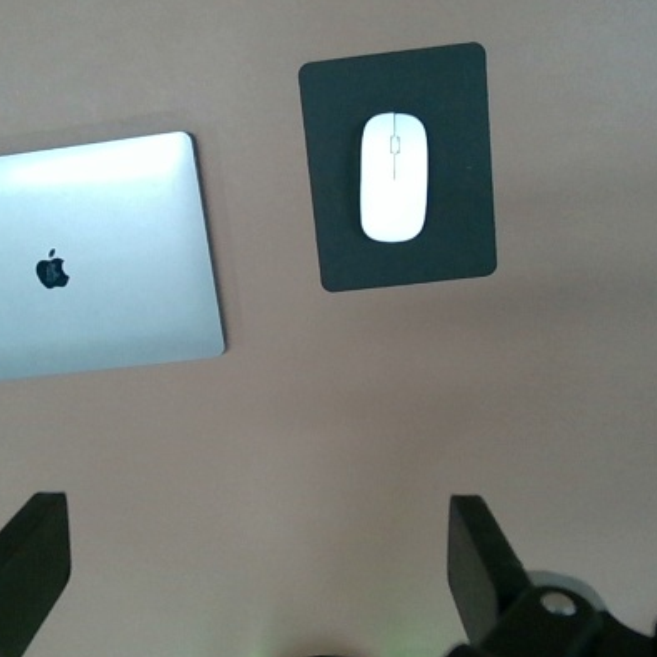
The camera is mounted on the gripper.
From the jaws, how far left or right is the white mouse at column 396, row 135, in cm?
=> That's 9.3 cm right.
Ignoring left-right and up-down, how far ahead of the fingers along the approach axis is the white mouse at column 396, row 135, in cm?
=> Around 40.7 cm forward.
